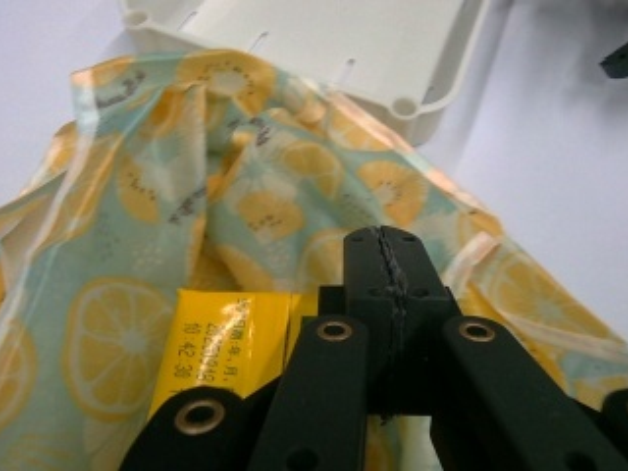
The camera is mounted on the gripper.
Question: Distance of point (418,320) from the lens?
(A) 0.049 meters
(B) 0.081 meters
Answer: B

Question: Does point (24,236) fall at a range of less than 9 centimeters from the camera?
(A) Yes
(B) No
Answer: B

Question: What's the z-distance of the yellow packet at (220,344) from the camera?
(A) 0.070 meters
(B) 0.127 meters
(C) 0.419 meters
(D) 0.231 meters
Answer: B

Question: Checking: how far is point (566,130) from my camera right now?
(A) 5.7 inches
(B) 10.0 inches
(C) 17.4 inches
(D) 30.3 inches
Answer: B

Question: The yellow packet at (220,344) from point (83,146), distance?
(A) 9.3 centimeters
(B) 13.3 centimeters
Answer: A

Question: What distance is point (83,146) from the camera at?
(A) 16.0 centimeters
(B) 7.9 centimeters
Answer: A

